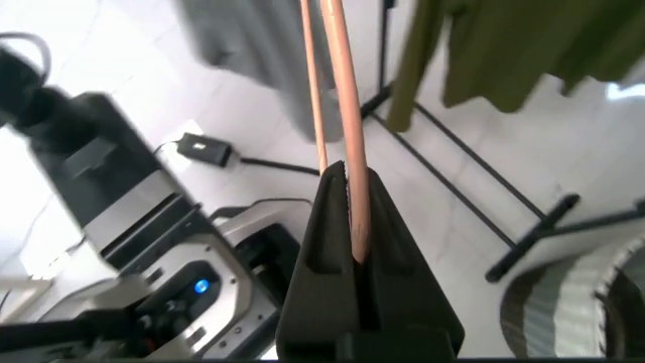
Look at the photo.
The camera is separated from point [532, 184] by 1109 mm.
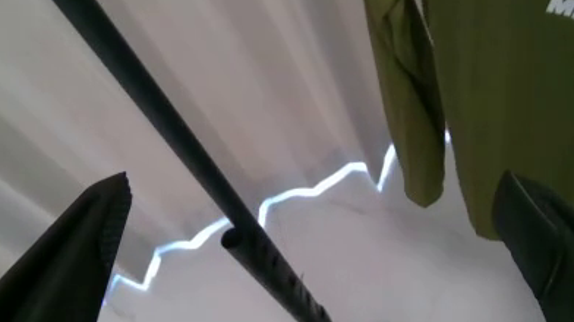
The camera is separated from point [410, 231] by 1239 mm.
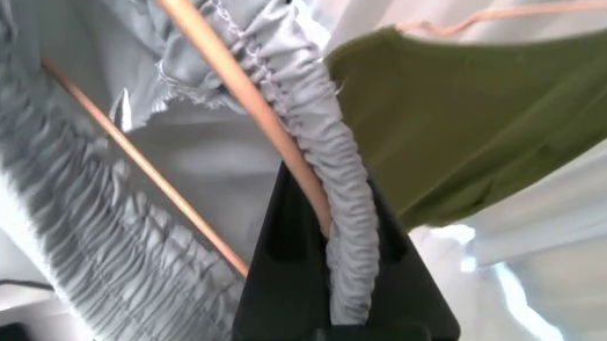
The camera is separated from point [477, 287] by 1407 mm.
